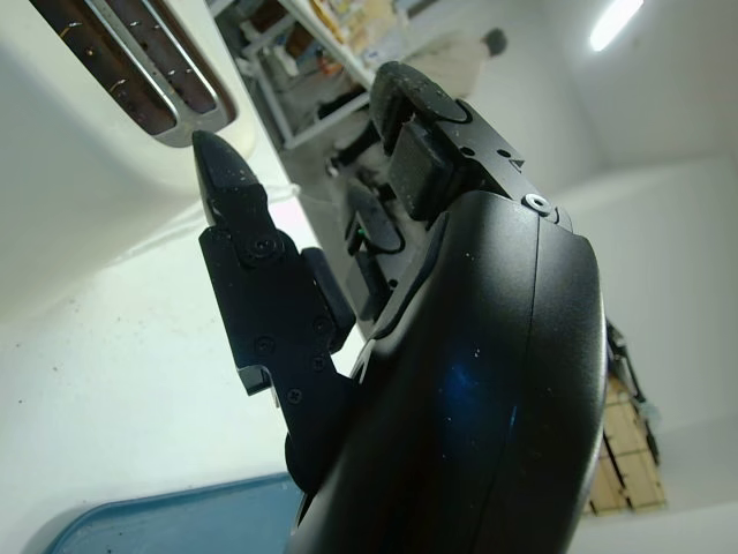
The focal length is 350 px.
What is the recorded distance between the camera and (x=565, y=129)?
119.05 inches

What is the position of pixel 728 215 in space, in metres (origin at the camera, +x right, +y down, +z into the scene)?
(2.736, -0.411, 2.458)

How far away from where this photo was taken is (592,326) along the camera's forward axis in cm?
6.5

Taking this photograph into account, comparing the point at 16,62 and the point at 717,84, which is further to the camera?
the point at 717,84

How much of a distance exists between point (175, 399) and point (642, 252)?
11.123 feet

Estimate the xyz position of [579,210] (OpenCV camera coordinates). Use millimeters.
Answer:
(1833, -496, 2827)

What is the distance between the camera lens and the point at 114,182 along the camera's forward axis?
0.123 m

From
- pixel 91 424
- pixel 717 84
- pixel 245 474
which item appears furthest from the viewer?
pixel 717 84

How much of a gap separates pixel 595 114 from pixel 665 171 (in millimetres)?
727

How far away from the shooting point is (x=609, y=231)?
275.7cm

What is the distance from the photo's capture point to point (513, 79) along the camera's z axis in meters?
3.035

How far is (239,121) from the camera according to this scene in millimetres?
189

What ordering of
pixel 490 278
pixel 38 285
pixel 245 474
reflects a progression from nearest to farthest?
pixel 490 278 → pixel 38 285 → pixel 245 474

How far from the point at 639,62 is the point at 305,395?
3657mm

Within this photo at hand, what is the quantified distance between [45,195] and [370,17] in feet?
5.723

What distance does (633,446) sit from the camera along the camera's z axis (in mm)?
2465

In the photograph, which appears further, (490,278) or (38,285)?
(38,285)

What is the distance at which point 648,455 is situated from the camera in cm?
242.5

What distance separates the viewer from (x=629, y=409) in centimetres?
247.4

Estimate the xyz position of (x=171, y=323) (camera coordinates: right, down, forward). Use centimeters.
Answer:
(-15.4, 4.4, 28.9)

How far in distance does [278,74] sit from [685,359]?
3809mm

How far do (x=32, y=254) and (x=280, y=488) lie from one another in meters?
0.266

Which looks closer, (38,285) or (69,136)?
(69,136)
